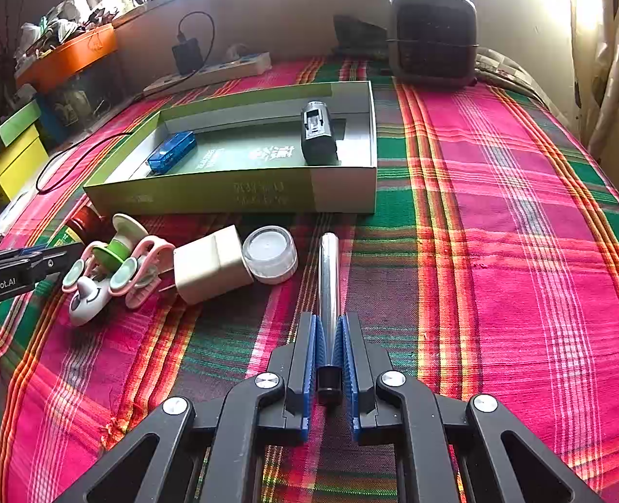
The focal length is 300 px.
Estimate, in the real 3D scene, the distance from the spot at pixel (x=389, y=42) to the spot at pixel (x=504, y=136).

About 19.9 centimeters.

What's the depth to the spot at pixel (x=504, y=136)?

About 23.1 centimeters.

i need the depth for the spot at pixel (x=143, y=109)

About 44.5 centimeters.

